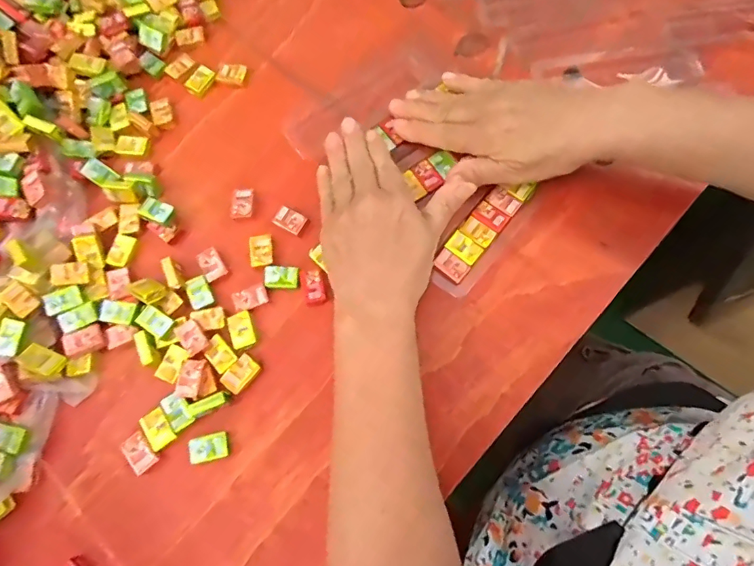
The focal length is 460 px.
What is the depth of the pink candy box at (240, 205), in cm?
37.5
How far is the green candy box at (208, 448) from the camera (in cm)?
31.8
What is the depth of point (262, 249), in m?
0.358
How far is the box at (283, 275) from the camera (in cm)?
35.3
